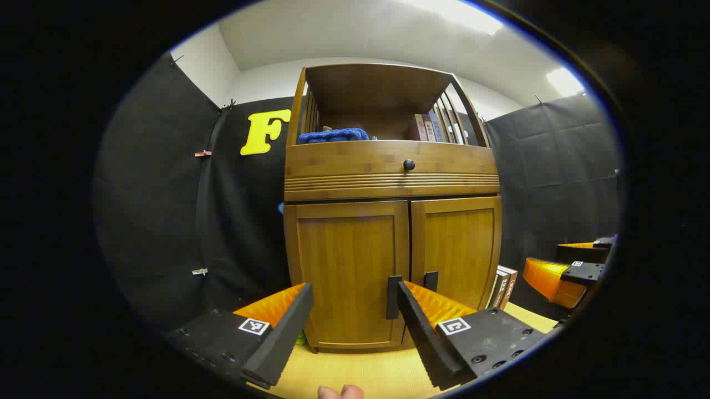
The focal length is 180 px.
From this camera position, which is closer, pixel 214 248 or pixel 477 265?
pixel 477 265

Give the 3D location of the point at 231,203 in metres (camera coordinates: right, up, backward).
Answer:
(-0.646, -0.007, -0.769)

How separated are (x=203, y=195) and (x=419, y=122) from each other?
1142 mm

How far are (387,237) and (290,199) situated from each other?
23.8cm

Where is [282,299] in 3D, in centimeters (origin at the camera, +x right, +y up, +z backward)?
(-5.5, -8.4, -10.8)

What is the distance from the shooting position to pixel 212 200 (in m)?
0.736

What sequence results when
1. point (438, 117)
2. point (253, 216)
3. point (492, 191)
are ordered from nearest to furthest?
point (492, 191) < point (438, 117) < point (253, 216)

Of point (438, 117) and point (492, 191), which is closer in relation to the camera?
point (492, 191)

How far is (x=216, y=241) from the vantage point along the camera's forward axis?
718 mm

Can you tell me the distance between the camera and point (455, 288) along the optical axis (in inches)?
14.60

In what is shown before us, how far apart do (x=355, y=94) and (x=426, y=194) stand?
623 mm

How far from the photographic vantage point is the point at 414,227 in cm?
38.2

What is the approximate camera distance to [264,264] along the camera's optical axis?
785 mm

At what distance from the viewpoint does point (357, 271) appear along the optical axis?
0.380 m

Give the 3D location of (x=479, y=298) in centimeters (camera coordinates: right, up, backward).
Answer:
(38.8, -33.9, -36.6)

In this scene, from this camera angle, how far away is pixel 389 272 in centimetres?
38.0

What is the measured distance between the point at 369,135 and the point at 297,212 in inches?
24.63

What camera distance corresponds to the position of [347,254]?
38.3 centimetres

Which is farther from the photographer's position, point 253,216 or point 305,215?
point 253,216

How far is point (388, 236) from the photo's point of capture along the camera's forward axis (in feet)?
1.262

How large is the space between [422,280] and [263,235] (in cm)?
75.0

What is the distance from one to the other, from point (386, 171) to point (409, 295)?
12.45 inches

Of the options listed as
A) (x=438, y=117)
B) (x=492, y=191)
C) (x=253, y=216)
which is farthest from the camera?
(x=253, y=216)
